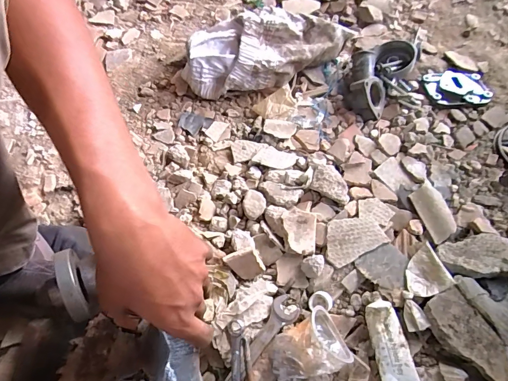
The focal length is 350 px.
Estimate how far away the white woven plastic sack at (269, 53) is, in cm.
61.5
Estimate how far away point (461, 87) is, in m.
0.636
